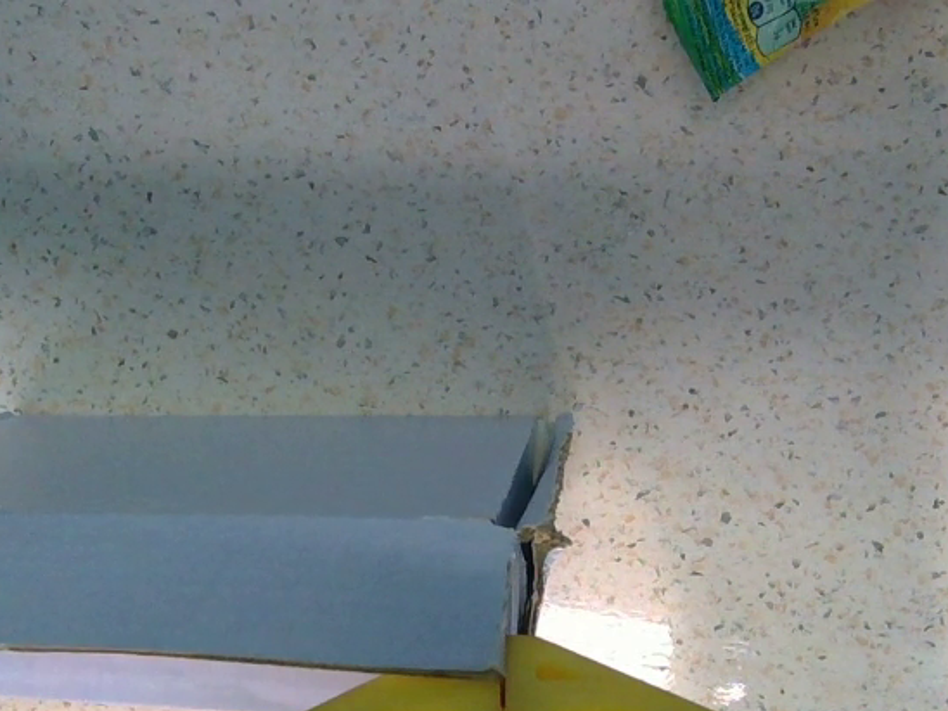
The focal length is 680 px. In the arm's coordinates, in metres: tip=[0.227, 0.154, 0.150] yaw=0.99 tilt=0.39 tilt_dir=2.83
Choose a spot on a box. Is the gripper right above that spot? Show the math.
Box: at (165, 561)
Going straight down, the gripper lands at: (547, 489)
Gap right in the image ≈ -0.050 m
Gap up in the image ≈ 0.014 m (as if seen from straight overhead; perspective puts the point's pixel below the landing spot)
Image right, in the arm's axes = (cos(yaw), sin(yaw)) = (cos(0.99), sin(0.99)) = (0.549, 0.836)
Image up, in the arm's axes = (-sin(yaw), cos(yaw)) = (-0.836, 0.549)
Move = gap right × image right + gap up × image up = -0.050 × (0.549, 0.836) + 0.014 × (-0.836, 0.549) = (-0.039, -0.034) m
New position = tip + move = (0.227, 0.154) + (-0.039, -0.034) = (0.188, 0.120) m
Distance to move = √((-0.039)² + (-0.034)²) = 0.052 m
Lined up (within 0.02 m)? 0.052 ≥ 0.02, so no
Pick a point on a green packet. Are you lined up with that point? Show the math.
Green packet: at (729, 35)
Going straight down, the gripper lands at: (547, 489)
Gap right in the image ≈ 0.052 m
Gap up in the image ≈ 0.134 m
Image right, in the arm's axes = (cos(yaw), sin(yaw)) = (cos(0.99), sin(0.99)) = (0.549, 0.836)
Image up, in the arm's axes = (-sin(yaw), cos(yaw)) = (-0.836, 0.549)
Move = gap right × image right + gap up × image up = 0.052 × (0.549, 0.836) + 0.134 × (-0.836, 0.549) = (-0.083, 0.117) m
New position = tip + move = (0.227, 0.154) + (-0.083, 0.117) = (0.144, 0.271) m
Distance to move = √((-0.083)² + 0.117²) = 0.143 m
Lined up (within 0.02 m)? 0.143 ≥ 0.02, so no
